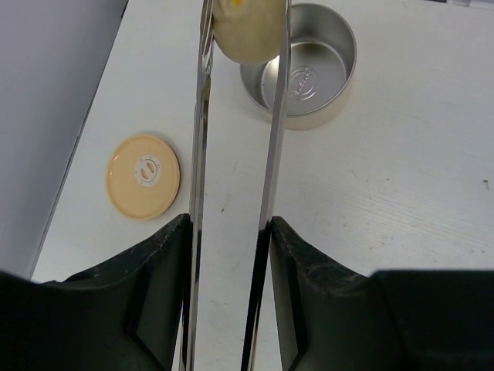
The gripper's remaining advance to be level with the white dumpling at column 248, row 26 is 3 inches.
